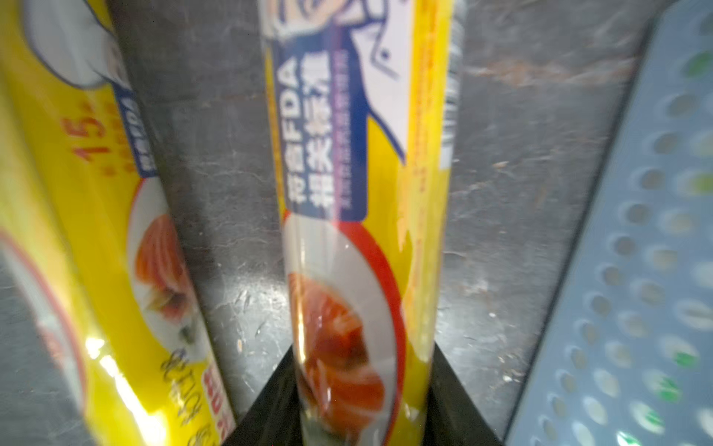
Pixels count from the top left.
From where this photo was taken, how far away is the surface at (152, 289), in meters? Round it. Leave out the unit. -> 0.08
How far is the surface at (528, 131) from me, looking through this camera, in meters? Round it. Leave out the unit. -> 0.12
distance camera the surface at (626, 301)
(Unit: meters) Round it. Leave out the unit. -> 0.11
Judge whether the surface at (164, 362) lies more than 0.06 meters away from the camera. Answer yes or no. -> Yes
Camera-to-surface at (192, 214) range, in meters? Round it. Leave out the unit. -> 0.11
Would you say the surface at (279, 297) sits under 0.06 meters away from the camera? Answer yes or no. -> No
